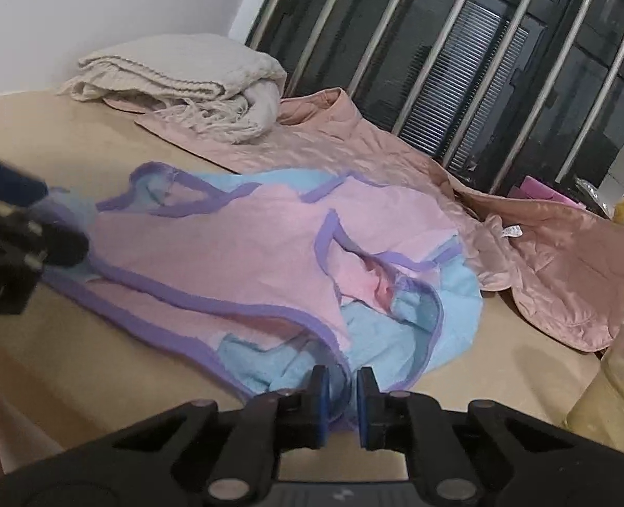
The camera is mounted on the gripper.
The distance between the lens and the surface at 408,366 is 204 millimeters.
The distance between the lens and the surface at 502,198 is 602 millimeters.
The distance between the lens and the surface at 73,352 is 135 millimeters.
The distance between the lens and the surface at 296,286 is 216 millimeters.
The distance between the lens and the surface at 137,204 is 248 millimeters.
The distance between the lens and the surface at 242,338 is 171 millimeters.
